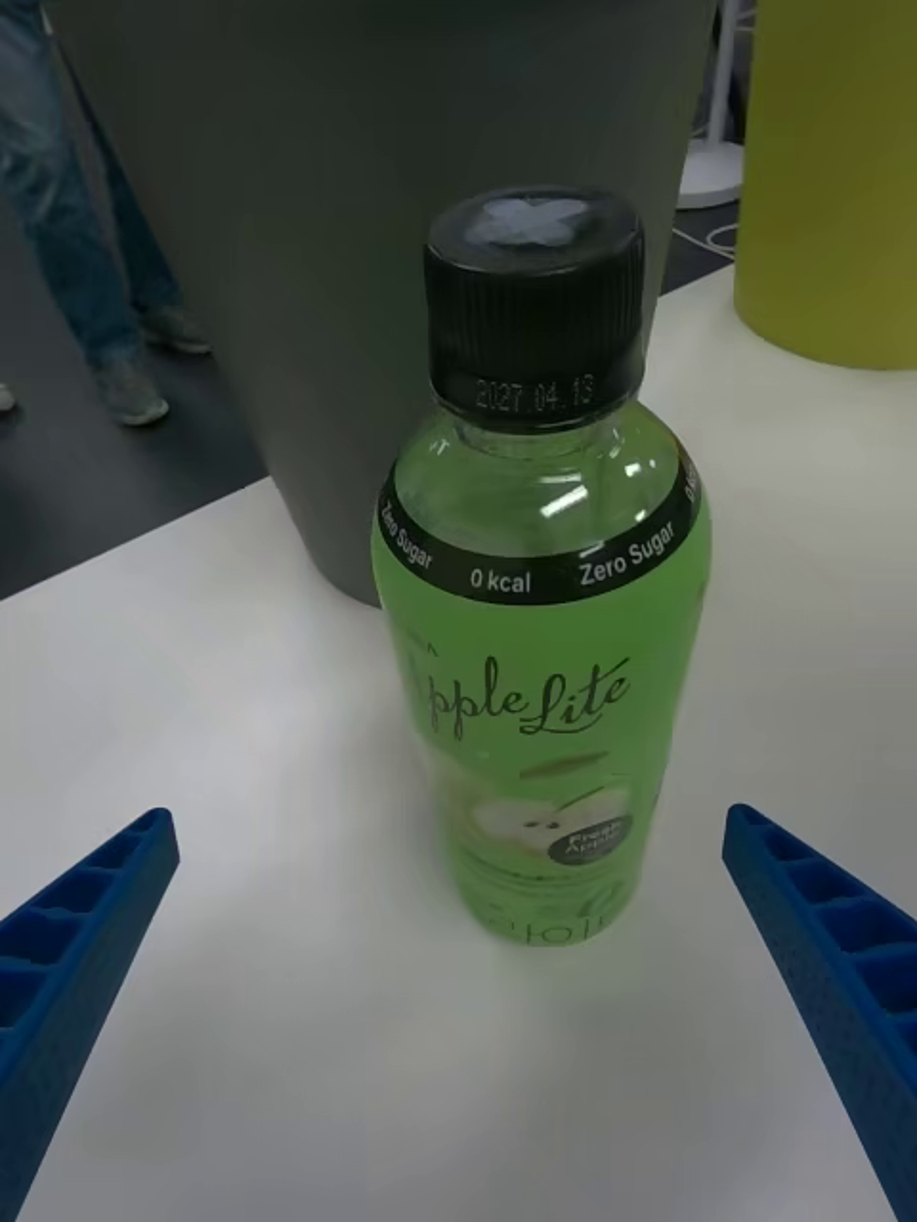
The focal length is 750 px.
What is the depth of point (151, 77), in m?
0.173
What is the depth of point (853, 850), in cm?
24.3
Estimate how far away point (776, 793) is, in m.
0.259
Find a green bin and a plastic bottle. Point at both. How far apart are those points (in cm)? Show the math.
Green bin: pixel (839, 191), depth ~ 36.1 cm
Plastic bottle: pixel (543, 650), depth ~ 12.0 cm
Gap across the image ~ 27.3 cm
Depth gap = 36.1 - 12.0 = 24.1 cm
Straight-line distance = sqrt(gap across the image**2 + depth gap**2) = sqrt(27.3**2 + 24.1**2) = 36.4 cm
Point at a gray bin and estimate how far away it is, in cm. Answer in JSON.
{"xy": [381, 231], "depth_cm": 19.3}
